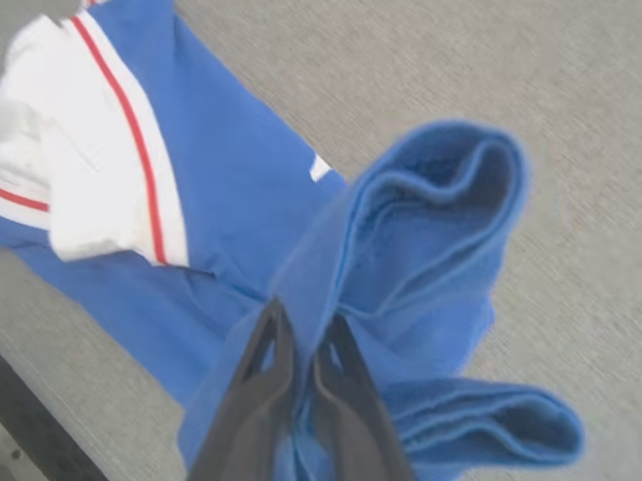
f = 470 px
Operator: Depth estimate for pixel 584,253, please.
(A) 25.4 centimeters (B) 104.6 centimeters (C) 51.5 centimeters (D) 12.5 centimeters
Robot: A
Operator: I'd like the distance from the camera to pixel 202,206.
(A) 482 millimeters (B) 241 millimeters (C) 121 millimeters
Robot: B
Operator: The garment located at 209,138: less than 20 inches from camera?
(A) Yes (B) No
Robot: A
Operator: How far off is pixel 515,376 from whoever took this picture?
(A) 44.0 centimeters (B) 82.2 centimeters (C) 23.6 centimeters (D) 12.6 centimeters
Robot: C
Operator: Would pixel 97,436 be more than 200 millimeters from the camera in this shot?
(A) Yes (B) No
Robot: A
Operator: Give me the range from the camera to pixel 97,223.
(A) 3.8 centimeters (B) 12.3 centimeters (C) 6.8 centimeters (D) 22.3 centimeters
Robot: D
